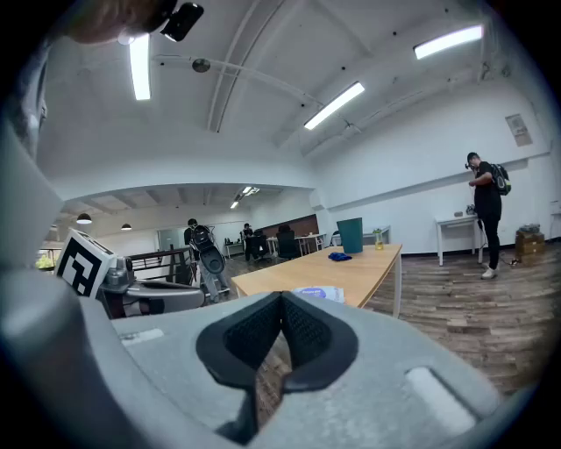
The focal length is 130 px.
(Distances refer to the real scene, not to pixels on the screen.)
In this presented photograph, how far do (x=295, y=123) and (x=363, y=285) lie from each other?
125.38 inches

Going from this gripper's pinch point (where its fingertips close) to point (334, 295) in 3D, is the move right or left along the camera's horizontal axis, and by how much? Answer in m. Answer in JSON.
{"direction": "right", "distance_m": 0.182}

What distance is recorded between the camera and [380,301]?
1.221m

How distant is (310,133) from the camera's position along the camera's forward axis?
288.6 centimetres

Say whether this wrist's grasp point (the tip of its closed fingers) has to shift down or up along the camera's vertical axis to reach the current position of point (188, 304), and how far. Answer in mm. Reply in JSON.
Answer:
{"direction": "down", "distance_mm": 43}

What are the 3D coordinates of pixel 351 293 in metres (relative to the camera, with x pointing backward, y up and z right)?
(-0.433, -0.256, 0.255)

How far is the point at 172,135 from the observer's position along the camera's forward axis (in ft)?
5.842

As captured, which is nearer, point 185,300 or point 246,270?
point 185,300

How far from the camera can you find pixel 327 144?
10.148 feet

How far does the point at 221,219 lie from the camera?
559.0 cm

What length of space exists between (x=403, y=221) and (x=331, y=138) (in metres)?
2.527

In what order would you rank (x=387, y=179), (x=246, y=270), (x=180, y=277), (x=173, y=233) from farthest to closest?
(x=173, y=233) > (x=246, y=270) > (x=387, y=179) > (x=180, y=277)

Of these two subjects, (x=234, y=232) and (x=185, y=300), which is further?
(x=234, y=232)

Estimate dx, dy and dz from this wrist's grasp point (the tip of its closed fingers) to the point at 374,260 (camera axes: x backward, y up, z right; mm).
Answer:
(-611, -164, 580)

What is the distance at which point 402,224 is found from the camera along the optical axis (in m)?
2.190

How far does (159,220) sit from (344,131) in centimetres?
681.7

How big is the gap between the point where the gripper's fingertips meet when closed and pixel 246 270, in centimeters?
404.5

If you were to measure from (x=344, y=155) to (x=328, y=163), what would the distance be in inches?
21.50

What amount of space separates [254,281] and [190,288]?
0.650m

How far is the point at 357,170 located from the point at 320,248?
2.366 meters

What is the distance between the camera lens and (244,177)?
255.4cm

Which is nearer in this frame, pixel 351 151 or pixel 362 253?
pixel 362 253

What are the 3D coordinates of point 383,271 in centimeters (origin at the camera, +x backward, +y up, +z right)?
(-53.2, -22.4, 48.7)

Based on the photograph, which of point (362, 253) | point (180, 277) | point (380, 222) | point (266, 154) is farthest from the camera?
point (266, 154)

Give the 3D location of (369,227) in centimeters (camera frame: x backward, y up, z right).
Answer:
(-282.4, -5.2, 205.5)

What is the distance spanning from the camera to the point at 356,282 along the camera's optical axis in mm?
503

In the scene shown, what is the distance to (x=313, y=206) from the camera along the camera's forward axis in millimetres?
3960
